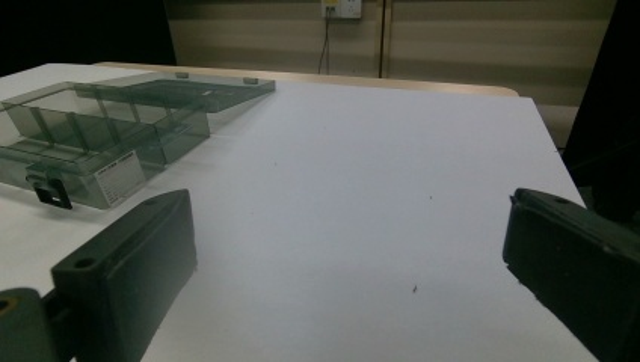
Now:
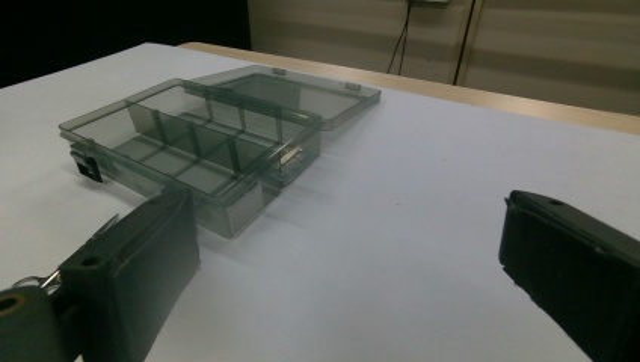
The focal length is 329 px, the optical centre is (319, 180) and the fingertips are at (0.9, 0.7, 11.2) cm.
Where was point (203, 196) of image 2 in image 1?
[65, 165]
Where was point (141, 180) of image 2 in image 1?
[8, 167]
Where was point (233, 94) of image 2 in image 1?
[123, 90]
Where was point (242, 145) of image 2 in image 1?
[122, 125]
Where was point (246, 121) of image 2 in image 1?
[140, 117]
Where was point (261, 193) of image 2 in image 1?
[140, 166]
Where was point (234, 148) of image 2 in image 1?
[117, 132]
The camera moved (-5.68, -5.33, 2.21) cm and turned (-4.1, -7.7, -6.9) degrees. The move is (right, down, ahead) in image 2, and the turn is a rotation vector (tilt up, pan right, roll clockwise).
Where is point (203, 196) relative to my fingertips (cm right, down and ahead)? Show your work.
Same point in image 1: (65, 165)
Lens distortion: small
Without the rotation = (65, 165) rotated by (4.1, 7.7, 6.9) degrees = (132, 118)
Parallax in y = 118 − 196 = -78 px
Pixels from centre = 118 − 180 = -62 px
Depth = (focal length × move down − pixels from centre × move ahead) ÷ parallax = (329 × (-5.33) − (-62) × 2.21) ÷ (-78) = (-1753.57 − (-137.02)) ÷ (-78) = -1616.55 ÷ (-78) = 20.7 cm
Right of the camera = (x − centre x) × depth ÷ focal length = (203 − 319) × 20.7 ÷ 329 = -7.3 cm
Down from the camera = (y − centre y) × depth ÷ focal length = (196 − 180) × 20.7 ÷ 329 = 1.0 cm
Offset = (right, down, depth) − fingertips = (-7.3, 1.0, 20.7) − (0.9, 0.7, 11.2) = (-8.2, 0.3, 9.5) cm
Is that point where the fingertips would close? no
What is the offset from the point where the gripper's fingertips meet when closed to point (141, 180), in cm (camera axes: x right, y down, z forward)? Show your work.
Same point in image 1: (8, 167)
Lens distortion: small
Without the rotation = (8, 167) rotated by (4.1, 7.7, 6.9) degrees = (85, 115)
Parallax in y = 115 − 180 = -65 px
Pixels from centre = 115 − 180 = -65 px
Depth = (focal length × move down − pixels from centre × move ahead) ÷ parallax = (329 × (-5.33) − (-65) × 2.21) ÷ (-65) = (-1753.57 − (-143.65)) ÷ (-65) = -1609.92 ÷ (-65) = 24.8 cm
Right of the camera = (x − centre x) × depth ÷ focal length = (141 − 319) × 24.8 ÷ 329 = -13.4 cm
Down from the camera = (y − centre y) × depth ÷ focal length = (180 − 180) × 24.8 ÷ 329 = 0.0 cm
Offset = (right, down, depth) − fingertips = (-13.4, 0.0, 24.8) − (0.9, 0.7, 11.2) = (-14.3, -0.7, 13.6) cm
Is that point where the fingertips would close? no
